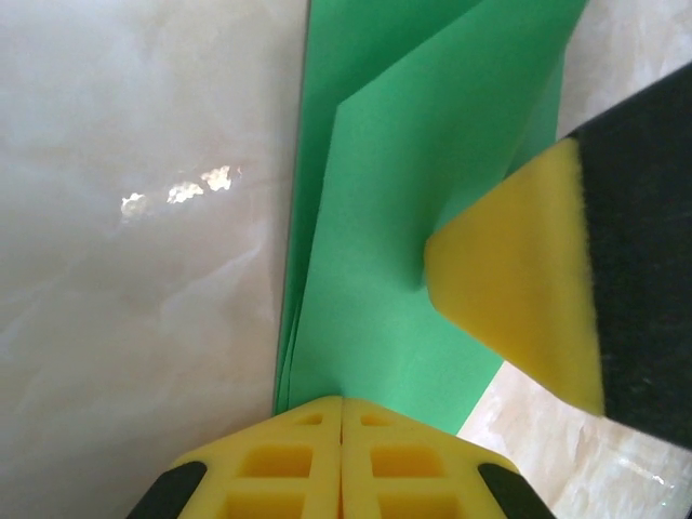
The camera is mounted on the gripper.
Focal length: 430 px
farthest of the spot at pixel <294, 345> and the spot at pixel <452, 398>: the spot at pixel <452, 398>
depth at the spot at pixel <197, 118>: 7.0 cm
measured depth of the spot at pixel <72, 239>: 6.2 cm
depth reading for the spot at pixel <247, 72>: 7.4 cm
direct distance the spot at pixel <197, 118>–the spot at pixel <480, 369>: 9.8 cm
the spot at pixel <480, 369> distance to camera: 12.1 cm
